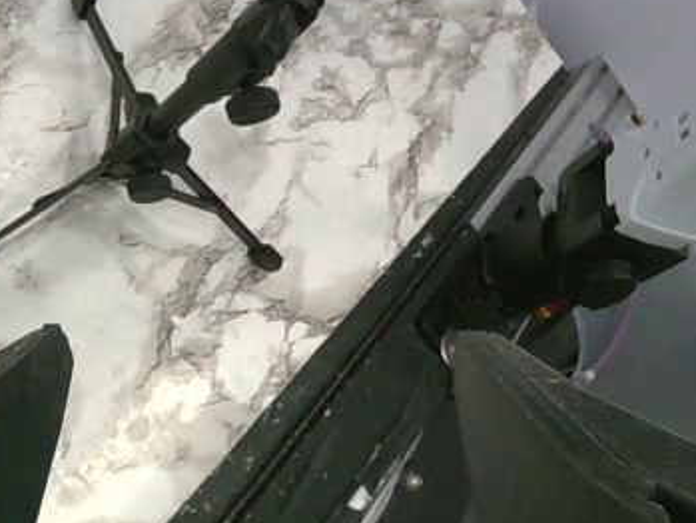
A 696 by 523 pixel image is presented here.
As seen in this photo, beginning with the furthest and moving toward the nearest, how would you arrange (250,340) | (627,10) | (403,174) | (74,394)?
(627,10) > (403,174) > (250,340) > (74,394)

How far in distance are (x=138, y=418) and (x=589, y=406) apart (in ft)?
1.087

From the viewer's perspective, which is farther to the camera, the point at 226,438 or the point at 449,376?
the point at 449,376

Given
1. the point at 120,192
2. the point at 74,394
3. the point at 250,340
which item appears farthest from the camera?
the point at 250,340

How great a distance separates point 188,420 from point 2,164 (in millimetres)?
164

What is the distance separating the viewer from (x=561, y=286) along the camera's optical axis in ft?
1.748

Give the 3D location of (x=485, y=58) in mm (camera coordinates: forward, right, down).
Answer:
(676, 117, -174)

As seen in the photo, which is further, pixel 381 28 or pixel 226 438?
pixel 381 28

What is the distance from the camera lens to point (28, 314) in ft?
1.234

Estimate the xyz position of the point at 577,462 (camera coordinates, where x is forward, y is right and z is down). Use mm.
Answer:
(90, 26, 23)

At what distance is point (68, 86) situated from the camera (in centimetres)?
42.3

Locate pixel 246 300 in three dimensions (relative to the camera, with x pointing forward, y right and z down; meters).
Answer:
(0.459, -0.060, 0.023)

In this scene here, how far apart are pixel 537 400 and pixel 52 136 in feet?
1.193

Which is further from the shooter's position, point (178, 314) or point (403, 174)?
point (403, 174)

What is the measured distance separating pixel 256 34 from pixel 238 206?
0.199 m

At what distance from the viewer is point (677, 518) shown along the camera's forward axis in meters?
0.070

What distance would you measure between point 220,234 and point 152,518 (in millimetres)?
163

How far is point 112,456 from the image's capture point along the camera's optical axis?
0.385 meters

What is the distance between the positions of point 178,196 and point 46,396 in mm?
286

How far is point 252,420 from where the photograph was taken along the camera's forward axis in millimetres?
441

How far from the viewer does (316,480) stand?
457mm

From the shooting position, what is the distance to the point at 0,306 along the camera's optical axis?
369mm

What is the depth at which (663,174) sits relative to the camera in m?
0.433
